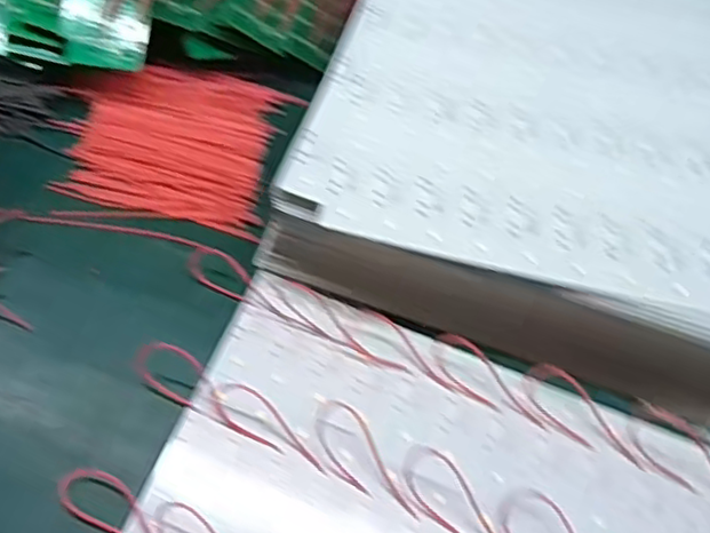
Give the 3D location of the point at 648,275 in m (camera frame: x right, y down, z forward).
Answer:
(0.135, 0.003, 0.385)

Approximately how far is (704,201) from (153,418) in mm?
304

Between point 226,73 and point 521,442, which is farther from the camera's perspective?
point 226,73

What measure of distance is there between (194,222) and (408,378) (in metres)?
0.15

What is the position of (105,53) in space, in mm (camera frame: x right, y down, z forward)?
(-161, -138, 433)

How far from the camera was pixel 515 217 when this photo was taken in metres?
0.39

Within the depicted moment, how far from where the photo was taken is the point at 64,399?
1.167ft

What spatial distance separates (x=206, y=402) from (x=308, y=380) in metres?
0.06

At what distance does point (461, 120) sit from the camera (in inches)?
16.85

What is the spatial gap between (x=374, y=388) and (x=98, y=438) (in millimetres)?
144

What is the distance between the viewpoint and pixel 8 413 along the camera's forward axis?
34.4cm

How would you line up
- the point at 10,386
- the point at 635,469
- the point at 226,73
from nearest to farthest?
1. the point at 10,386
2. the point at 635,469
3. the point at 226,73

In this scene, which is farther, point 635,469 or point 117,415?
point 635,469

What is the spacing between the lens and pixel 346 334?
1.308 feet

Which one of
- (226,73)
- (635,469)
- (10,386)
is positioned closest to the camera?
(10,386)

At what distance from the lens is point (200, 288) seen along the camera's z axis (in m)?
0.40

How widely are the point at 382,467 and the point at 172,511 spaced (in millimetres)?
103

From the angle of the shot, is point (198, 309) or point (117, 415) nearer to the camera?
point (117, 415)

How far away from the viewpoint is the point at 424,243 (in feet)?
1.23

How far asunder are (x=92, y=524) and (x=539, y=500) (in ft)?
0.69

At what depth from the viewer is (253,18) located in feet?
1.56

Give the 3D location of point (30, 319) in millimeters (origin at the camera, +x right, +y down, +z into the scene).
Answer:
(-181, 31, 372)

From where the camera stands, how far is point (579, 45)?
1.560 ft
